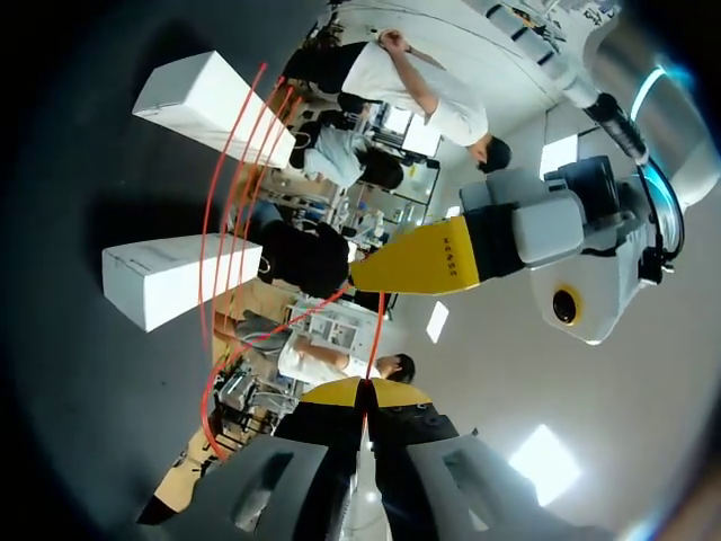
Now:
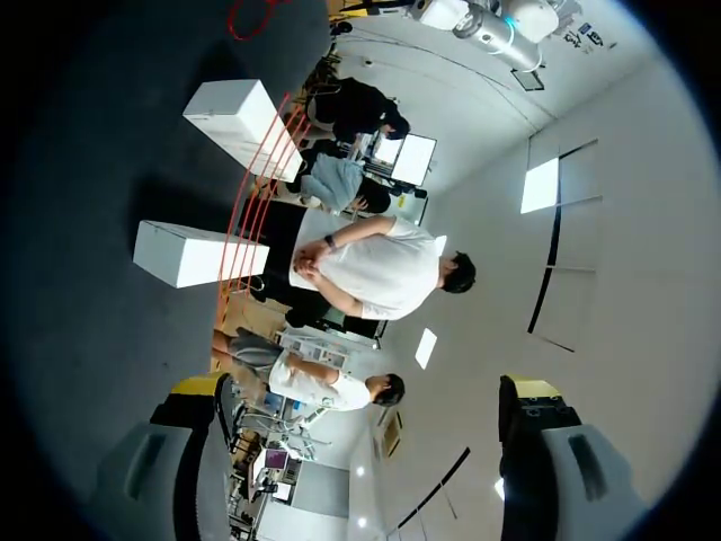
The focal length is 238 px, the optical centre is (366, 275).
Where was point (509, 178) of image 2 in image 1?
[526, 151]
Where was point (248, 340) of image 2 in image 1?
[255, 324]
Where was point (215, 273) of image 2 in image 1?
[194, 297]
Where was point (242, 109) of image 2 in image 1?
[192, 95]
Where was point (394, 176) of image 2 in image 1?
[405, 146]
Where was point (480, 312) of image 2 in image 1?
[493, 289]
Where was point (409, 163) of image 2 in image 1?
[421, 133]
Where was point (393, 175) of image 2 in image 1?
[404, 145]
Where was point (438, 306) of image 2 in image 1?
hidden
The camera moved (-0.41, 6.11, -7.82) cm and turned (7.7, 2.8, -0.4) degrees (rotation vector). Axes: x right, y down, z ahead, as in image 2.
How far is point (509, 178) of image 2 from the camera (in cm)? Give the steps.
Same point in image 1: (526, 151)
Lens distortion: too large to triangulate
Depth by eye ~ 264.0 cm
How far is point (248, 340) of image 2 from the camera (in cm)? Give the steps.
Same point in image 1: (255, 324)
Lens distortion: too large to triangulate
Depth by eye ~ 133.4 cm
